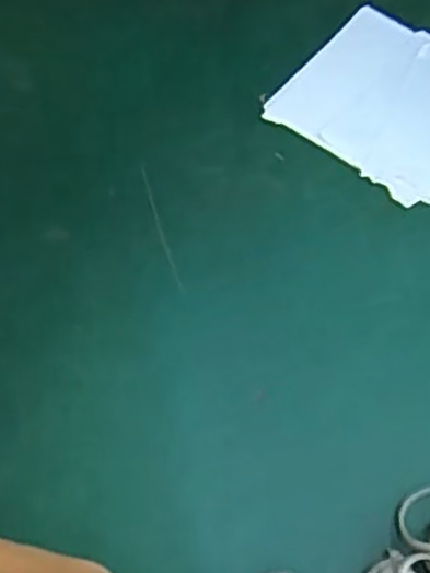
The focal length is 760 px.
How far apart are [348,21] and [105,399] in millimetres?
191

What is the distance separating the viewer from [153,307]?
0.27 meters

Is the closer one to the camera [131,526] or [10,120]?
[131,526]

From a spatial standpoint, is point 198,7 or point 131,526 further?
point 198,7

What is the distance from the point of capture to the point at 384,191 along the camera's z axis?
0.28m

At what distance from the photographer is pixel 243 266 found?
27.3 centimetres

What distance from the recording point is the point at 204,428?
0.25 meters

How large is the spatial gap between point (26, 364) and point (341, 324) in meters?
0.11

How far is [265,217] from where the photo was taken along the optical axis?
0.921 feet

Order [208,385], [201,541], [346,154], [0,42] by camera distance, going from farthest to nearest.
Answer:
[0,42] > [346,154] > [208,385] > [201,541]

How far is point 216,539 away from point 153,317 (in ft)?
0.26

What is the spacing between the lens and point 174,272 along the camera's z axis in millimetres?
273

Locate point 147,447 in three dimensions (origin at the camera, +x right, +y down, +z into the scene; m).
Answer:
(-0.022, 0.052, 0.241)

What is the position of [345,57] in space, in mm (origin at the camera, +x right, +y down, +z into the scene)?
(54, -95, 312)

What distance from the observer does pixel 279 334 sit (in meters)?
0.26

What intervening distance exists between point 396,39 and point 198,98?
8.7 cm

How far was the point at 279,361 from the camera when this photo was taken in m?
0.26

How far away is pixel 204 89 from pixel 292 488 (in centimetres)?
16.3

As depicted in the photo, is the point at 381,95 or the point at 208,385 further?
the point at 381,95

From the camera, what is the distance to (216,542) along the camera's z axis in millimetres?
229

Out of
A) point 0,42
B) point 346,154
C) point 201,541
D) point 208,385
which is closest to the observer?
point 201,541

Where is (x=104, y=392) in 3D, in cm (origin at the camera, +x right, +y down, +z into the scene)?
(-3.6, 3.5, 25.0)

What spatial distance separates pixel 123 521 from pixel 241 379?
2.35 inches
